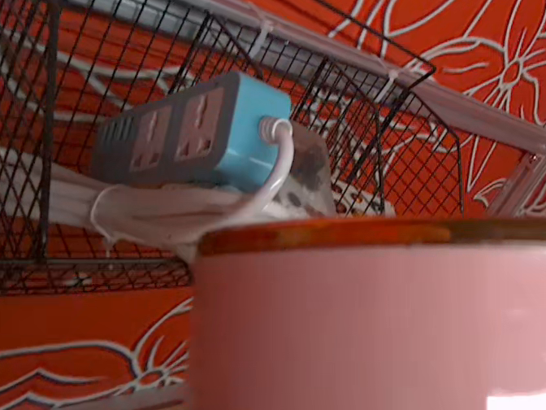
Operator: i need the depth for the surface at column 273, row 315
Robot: Its depth is about 0.068 m.
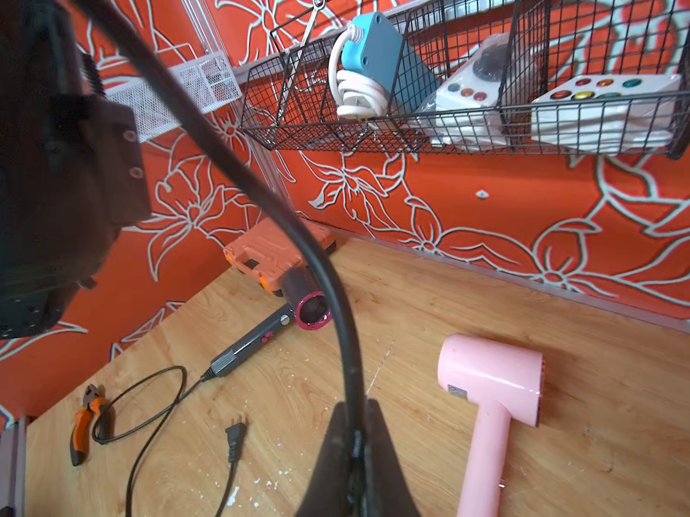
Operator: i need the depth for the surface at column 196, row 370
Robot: Its depth is about 0.575 m.
